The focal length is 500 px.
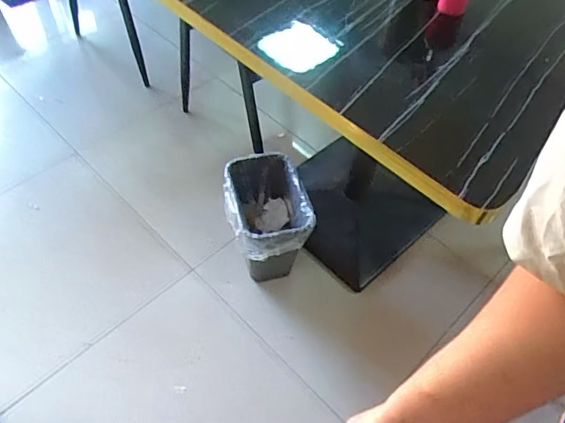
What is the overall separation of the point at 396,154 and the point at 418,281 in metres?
0.76

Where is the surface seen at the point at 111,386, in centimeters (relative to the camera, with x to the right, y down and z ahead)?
(-39.6, 40.3, 113.7)

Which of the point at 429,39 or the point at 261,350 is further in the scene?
the point at 261,350

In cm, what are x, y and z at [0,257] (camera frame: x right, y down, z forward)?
(-75.7, 12.3, 131.4)

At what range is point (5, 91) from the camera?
1.61 m

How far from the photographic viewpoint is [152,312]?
4.107 ft

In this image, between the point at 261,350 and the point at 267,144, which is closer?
the point at 261,350

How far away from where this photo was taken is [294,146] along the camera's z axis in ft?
6.17

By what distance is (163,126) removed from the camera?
1594mm

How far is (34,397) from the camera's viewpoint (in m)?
1.10

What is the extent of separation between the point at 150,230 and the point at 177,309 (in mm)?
252

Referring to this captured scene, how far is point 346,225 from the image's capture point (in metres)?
1.49

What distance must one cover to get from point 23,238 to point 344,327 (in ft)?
2.95

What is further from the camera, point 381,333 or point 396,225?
point 396,225

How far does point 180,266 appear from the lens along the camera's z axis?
1325mm

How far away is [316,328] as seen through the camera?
1.31 meters

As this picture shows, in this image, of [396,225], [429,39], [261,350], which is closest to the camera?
[429,39]

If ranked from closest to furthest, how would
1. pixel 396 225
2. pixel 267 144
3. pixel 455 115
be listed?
1. pixel 455 115
2. pixel 396 225
3. pixel 267 144

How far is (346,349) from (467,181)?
73.6 centimetres

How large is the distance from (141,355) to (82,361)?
0.444 feet

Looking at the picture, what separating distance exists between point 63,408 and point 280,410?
483 millimetres

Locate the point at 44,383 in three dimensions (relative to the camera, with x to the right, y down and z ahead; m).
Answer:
(-0.545, 0.393, 1.123)

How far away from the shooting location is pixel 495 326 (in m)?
0.42
